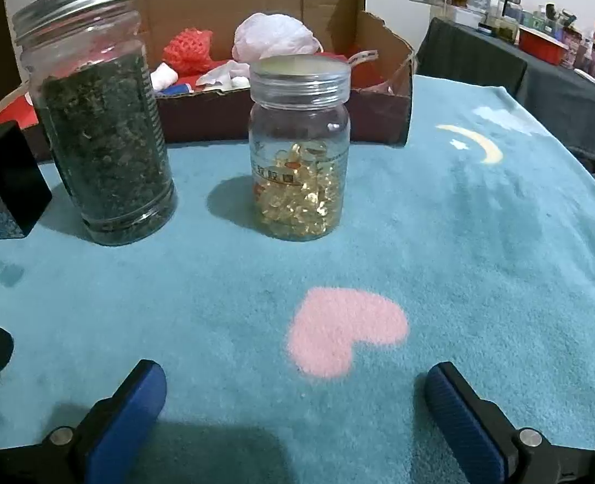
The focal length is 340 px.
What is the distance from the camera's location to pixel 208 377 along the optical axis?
10.7cm

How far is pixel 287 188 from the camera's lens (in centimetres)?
14.0

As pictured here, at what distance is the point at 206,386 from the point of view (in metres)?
0.105

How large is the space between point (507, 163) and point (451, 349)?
0.607 feet

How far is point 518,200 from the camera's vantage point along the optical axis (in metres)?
0.188

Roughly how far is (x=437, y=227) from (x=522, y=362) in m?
0.081

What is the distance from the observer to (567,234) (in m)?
0.166

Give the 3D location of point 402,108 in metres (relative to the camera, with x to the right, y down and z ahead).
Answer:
(0.068, -0.088, 0.202)

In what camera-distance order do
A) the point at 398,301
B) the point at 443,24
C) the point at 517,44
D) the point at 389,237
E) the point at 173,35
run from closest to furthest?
1. the point at 398,301
2. the point at 389,237
3. the point at 173,35
4. the point at 517,44
5. the point at 443,24

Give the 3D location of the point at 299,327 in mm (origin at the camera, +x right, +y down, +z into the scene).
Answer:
(1, 32, 123)

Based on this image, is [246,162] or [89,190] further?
[246,162]

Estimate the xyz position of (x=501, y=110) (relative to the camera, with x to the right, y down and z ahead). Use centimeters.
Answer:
(23.5, -15.7, 32.1)

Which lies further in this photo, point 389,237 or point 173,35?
point 173,35

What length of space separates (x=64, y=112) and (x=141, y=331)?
9.5 cm

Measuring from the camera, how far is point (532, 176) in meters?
0.214

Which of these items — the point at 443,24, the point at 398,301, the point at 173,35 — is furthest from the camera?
the point at 443,24

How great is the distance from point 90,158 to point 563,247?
25.2 centimetres

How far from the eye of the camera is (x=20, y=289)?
0.133 metres

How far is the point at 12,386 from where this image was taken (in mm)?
95

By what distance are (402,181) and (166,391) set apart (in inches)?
6.62

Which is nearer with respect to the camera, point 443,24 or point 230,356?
point 230,356

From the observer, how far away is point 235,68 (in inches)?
11.78

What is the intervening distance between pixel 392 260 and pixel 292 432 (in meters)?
0.087
